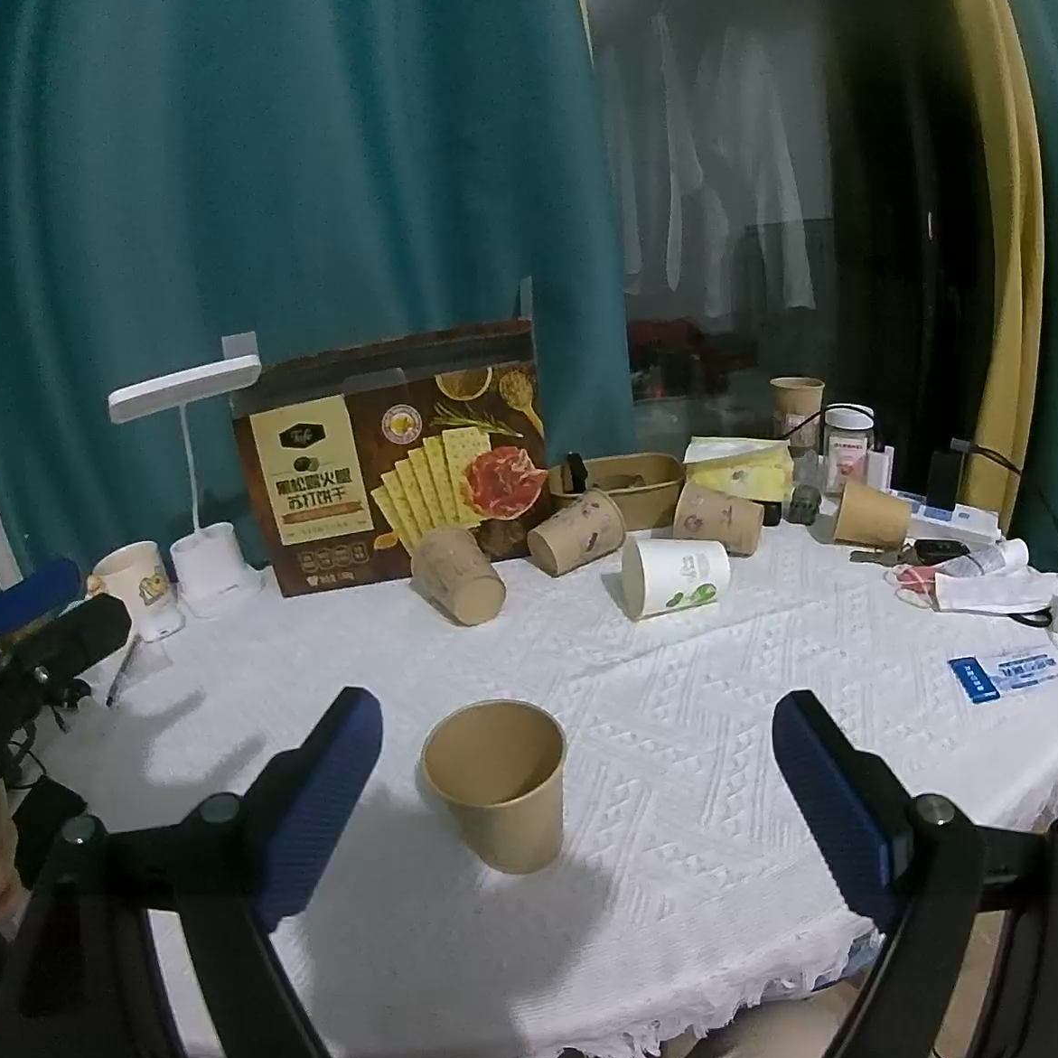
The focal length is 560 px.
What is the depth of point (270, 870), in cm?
6.0
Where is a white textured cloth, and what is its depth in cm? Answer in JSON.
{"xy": [688, 899], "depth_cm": 24.5}
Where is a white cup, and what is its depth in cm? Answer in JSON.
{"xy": [663, 573], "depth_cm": 45.9}
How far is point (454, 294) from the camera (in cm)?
62.3
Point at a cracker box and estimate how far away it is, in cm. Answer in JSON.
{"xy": [372, 446], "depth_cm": 53.5}
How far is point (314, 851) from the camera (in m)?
0.074
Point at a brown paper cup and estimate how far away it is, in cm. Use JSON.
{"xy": [492, 761], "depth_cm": 29.2}
